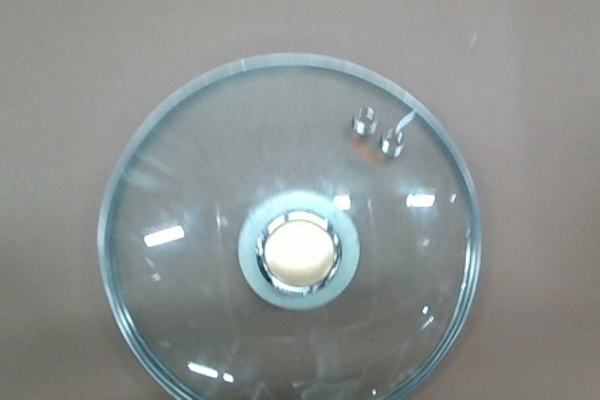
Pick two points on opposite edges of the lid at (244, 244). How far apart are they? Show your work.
Real span ~ 24.1 cm
Edge pixels: (98, 244), (481, 244)
Span in pixels = 481 - 98 = 383 px
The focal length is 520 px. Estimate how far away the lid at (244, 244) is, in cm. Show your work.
Depth = focal length * real span / span in pixels = 520 * 24.1 / 383 = 32.7 cm
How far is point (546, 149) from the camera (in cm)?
35.3
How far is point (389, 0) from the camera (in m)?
0.338
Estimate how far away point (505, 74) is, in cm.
34.9
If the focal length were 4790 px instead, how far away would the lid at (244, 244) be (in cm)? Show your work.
Depth = focal length * real span / span in pixels = 4790 * 24.1 / 383 = 301.4 cm
